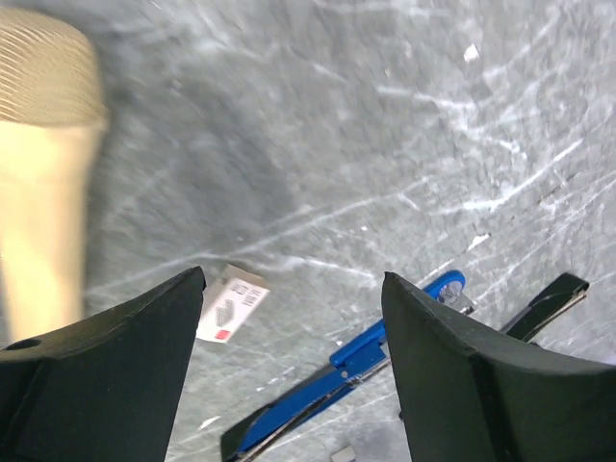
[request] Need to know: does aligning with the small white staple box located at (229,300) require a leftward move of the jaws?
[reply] Yes
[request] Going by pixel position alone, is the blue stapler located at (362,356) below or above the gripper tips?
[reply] Below
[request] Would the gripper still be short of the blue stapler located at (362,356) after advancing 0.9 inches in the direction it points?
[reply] Yes
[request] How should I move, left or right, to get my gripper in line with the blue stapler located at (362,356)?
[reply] Right
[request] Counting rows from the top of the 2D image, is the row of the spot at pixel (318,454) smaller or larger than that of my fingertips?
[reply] Larger
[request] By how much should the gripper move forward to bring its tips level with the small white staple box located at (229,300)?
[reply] 4.3 centimeters
